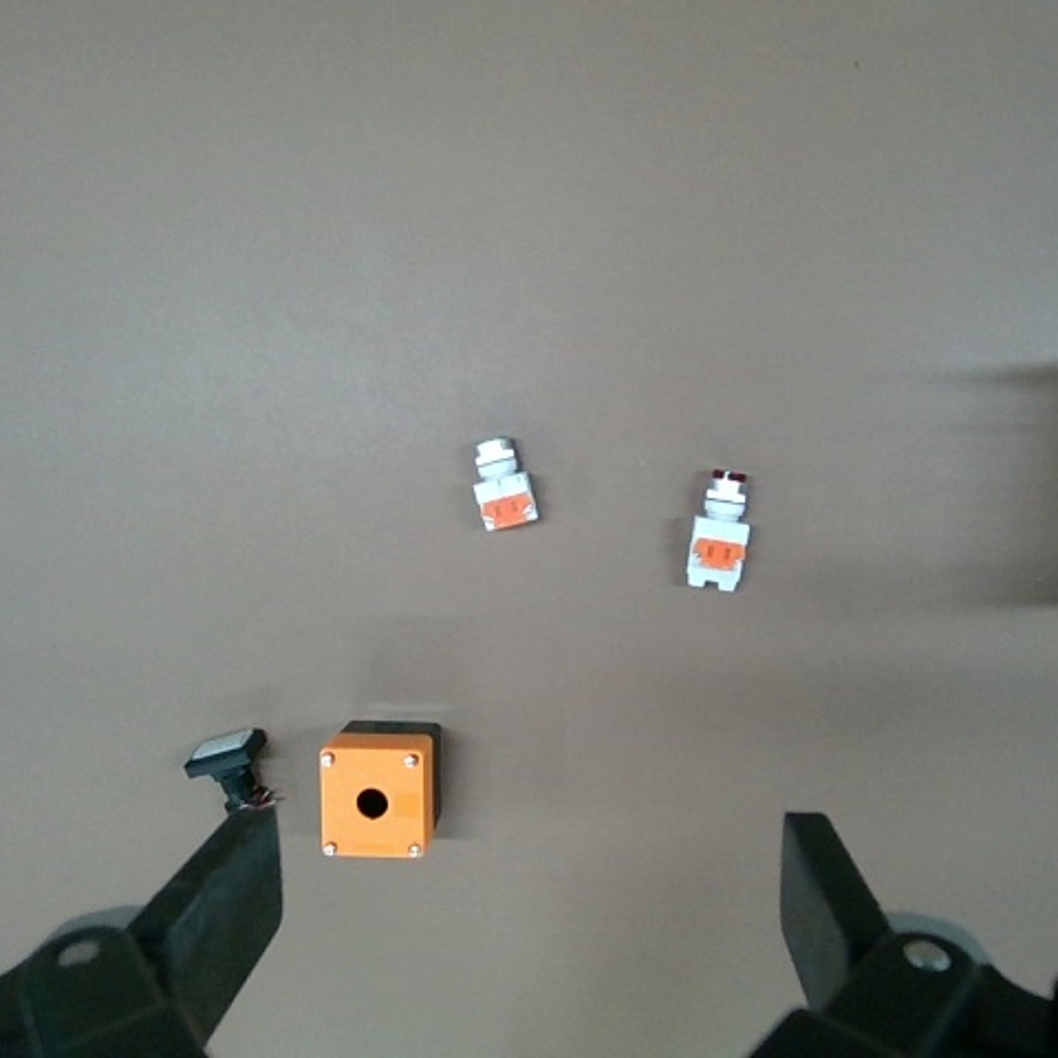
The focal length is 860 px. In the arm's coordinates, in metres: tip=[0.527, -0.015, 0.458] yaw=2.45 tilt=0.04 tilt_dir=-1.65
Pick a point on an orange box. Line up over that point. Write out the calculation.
Orange box: at (380, 770)
Going straight down, the gripper lands at: (586, 588)
Error right in the picture: about -0.142 m
Error up in the picture: about -0.117 m
Picture right, in the arm's axes = (cos(yaw), sin(yaw)) = (cos(2.45), sin(2.45)) = (-0.770, 0.638)
Picture up, in the arm's axes = (-sin(yaw), cos(yaw)) = (-0.638, -0.770)
Move = error right * picture right + error up * picture up = -0.142 * (-0.770, 0.638) + (-0.117) * (-0.638, -0.770) = (0.184, -0.001) m
New position = tip + move = (0.527, -0.015) + (0.184, -0.001) = (0.711, -0.016) m
Distance to move = sqrt(0.184^2 + (-0.001)^2) = 0.184 m
Lined up to begin with (within 0.02 m)? 0.184 >= 0.02, so no
